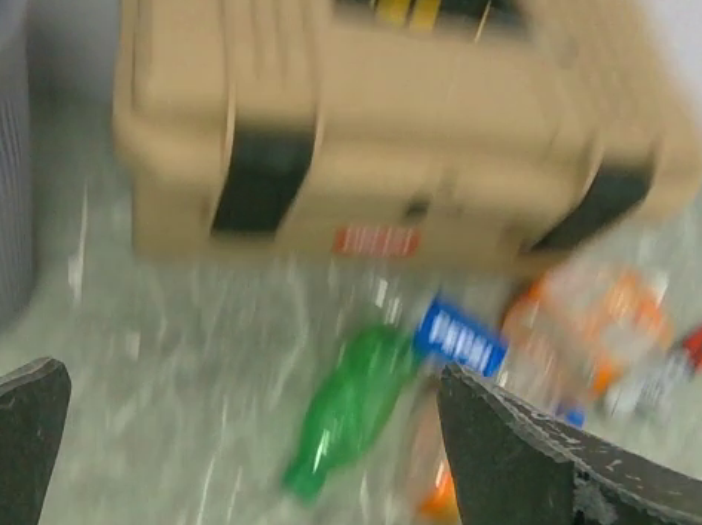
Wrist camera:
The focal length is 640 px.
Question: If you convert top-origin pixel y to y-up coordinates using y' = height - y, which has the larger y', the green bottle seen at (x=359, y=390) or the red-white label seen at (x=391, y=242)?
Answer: The red-white label

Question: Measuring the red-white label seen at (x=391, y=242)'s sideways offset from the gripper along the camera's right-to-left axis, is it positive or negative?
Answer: Negative

